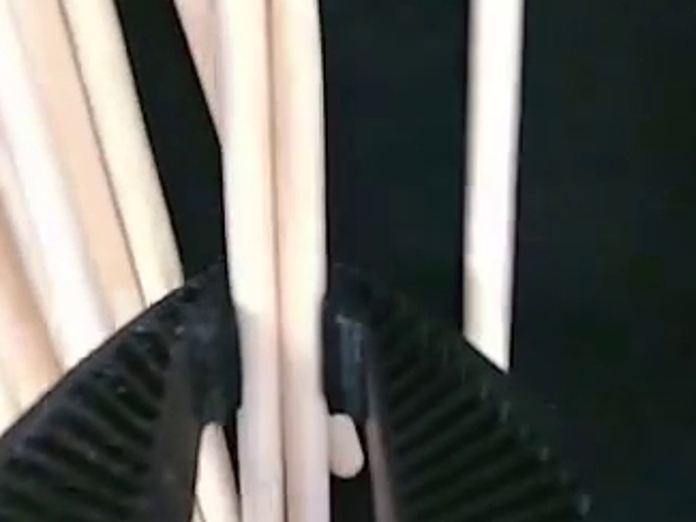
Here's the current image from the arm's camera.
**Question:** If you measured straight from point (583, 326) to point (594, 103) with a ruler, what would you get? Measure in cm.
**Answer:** Straight line: 3 cm.

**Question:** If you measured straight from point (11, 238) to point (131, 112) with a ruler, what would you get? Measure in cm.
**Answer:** Straight line: 2 cm.

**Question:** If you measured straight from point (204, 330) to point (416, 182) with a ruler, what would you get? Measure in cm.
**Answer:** Straight line: 4 cm.

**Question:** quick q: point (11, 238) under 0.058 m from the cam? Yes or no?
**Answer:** No.

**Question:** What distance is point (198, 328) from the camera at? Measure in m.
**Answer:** It's roughly 0.12 m from the lens.

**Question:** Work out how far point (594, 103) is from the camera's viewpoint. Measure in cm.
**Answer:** I'd estimate 13 cm.

